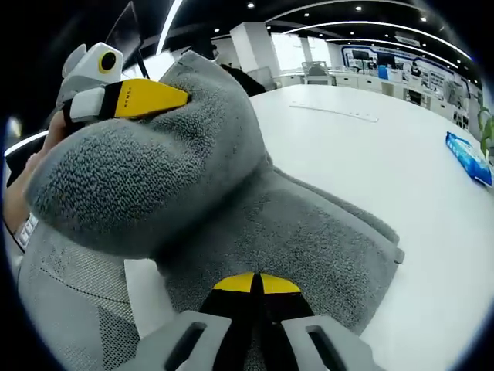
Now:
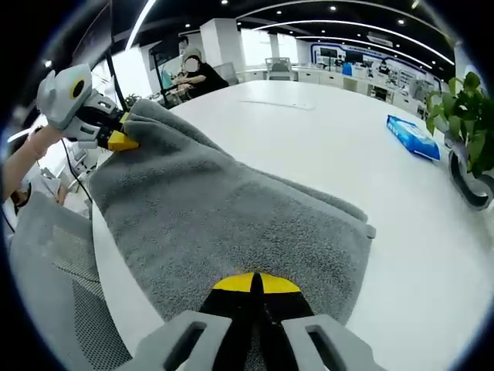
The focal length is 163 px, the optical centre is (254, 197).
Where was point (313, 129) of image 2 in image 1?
[388, 148]
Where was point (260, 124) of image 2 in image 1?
[330, 137]
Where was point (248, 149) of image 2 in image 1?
[329, 172]
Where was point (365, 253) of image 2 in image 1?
moved
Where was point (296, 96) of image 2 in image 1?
[350, 103]
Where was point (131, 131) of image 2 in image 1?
moved
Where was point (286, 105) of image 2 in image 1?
[347, 114]
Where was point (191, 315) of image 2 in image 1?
on the gripper
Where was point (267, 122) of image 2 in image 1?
[337, 135]
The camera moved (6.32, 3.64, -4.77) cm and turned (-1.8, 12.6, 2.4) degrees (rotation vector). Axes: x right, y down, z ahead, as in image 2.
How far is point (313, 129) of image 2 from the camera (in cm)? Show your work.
In image 1: (388, 148)
Lens distortion: too large to triangulate
Estimated depth: about 30.1 cm
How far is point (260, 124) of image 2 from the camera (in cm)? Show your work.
In image 1: (330, 137)
Lens distortion: too large to triangulate
Estimated depth: about 34.2 cm
